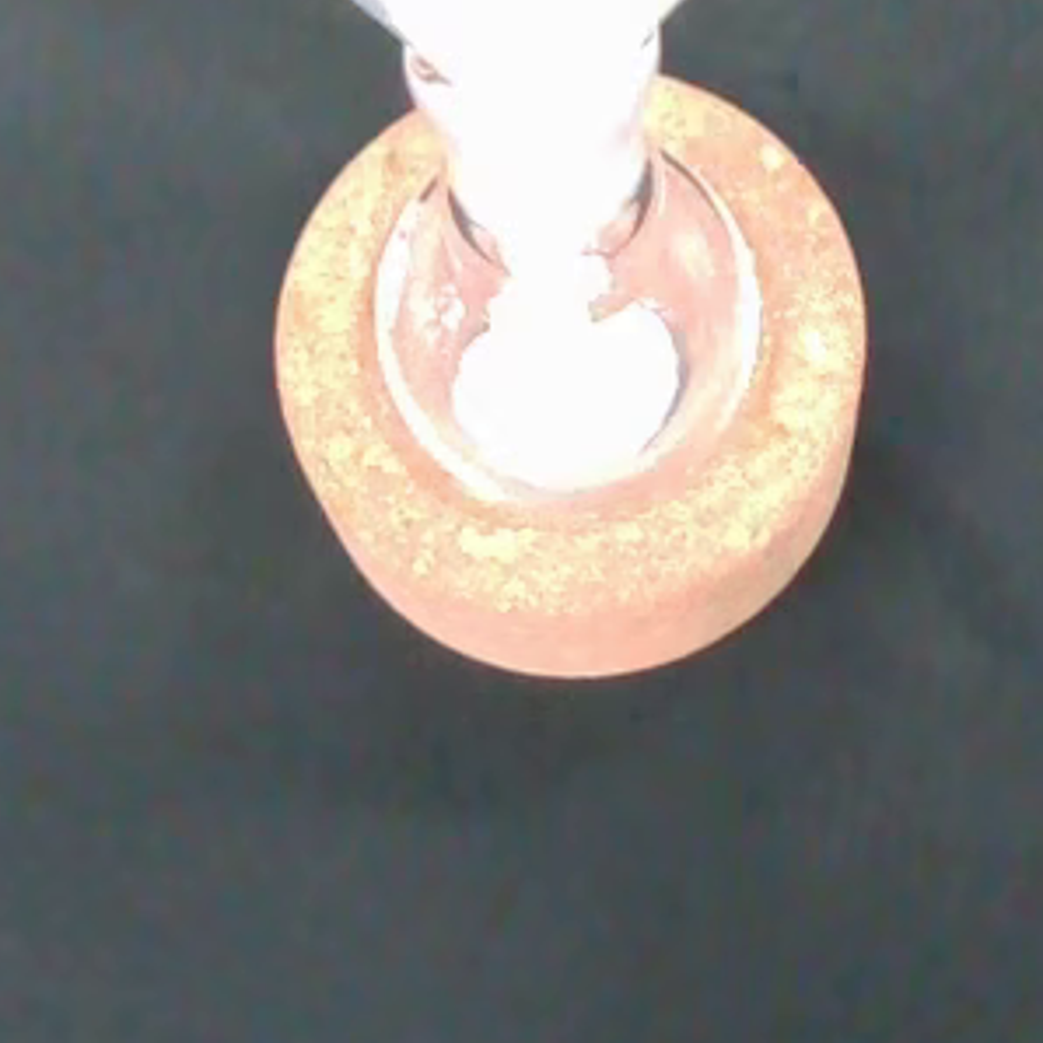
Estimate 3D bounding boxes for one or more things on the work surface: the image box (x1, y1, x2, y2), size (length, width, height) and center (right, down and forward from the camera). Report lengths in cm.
round cork ring: [276, 77, 868, 679], [7.6, 7.3, 3.0], [0.8, -1.6, 29.9] cm

